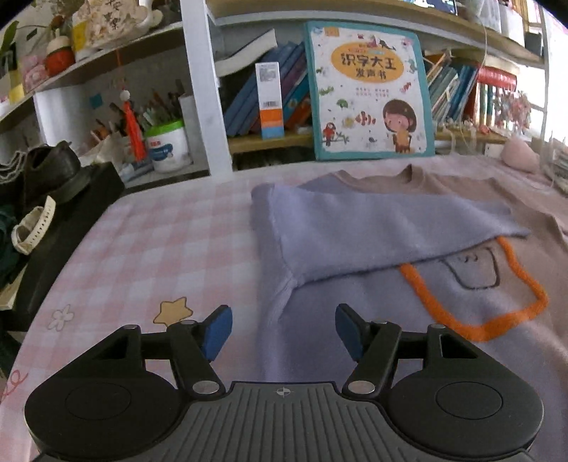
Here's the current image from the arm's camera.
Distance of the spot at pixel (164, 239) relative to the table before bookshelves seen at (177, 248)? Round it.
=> 0.03 meters
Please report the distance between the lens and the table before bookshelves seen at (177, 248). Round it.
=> 0.27 meters
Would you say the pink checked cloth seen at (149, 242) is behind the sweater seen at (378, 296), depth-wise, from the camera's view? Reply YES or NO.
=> YES
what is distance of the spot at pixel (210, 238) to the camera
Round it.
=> 0.28 meters
